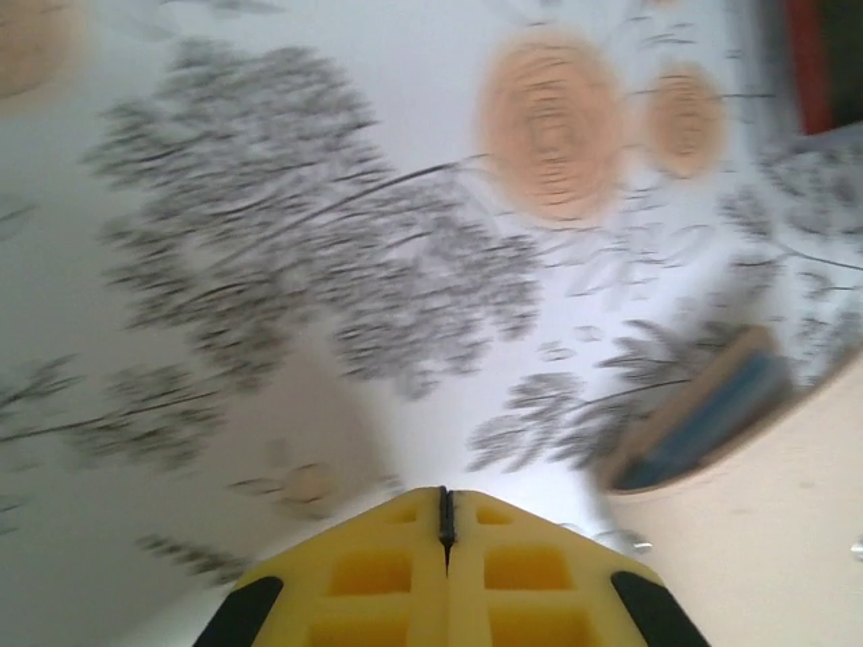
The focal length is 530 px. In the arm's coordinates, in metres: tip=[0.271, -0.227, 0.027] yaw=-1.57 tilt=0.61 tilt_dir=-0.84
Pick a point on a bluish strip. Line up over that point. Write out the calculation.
Bluish strip: pixel (701, 418)
Spot straight below the gripper: (409, 487)
Gap right in the image ≈ 0.080 m
Gap up in the image ≈ 0.006 m
Image right, in the arm's axes = (cos(yaw), sin(yaw)) = (cos(-1.57), sin(-1.57)) = (0.001, -1.000)
Image up, in the arm's axes = (-sin(yaw), cos(yaw)) = (1.000, 0.001)
Move = gap right * image right + gap up * image up = 0.080 * (0.001, -1.000) + 0.006 * (1.000, 0.001) = (0.006, -0.080) m
Target = tip + move = (0.271, -0.227) + (0.006, -0.080) = (0.277, -0.307) m
Distance to move = sqrt(0.006^2 + (-0.080)^2) = 0.080 m
Lined up before the move (within 0.02 m)? 0.080 >= 0.02, so no
